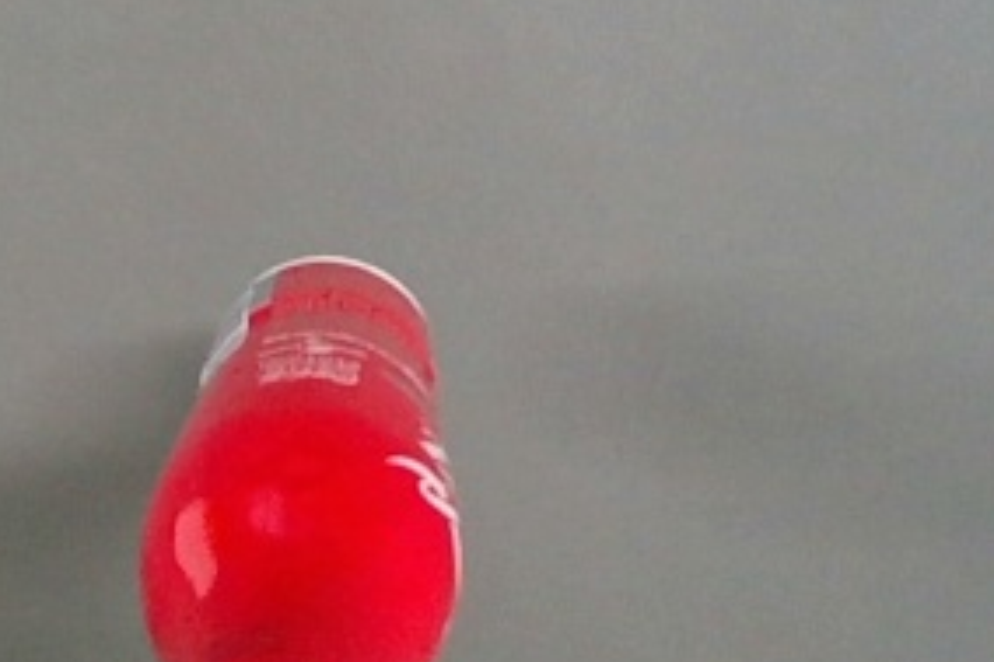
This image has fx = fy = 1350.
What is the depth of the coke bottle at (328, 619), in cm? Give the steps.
Actual span ≈ 4.2 cm
Edges: (145, 619), (453, 619)
Apparent span = 453 - 145 = 308 px
Depth = focal length · actual span / apparent span = 1350 · 4.2 / 308 = 18.4 cm
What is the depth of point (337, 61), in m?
0.421
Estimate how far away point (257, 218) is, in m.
0.435
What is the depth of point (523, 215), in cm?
43.4
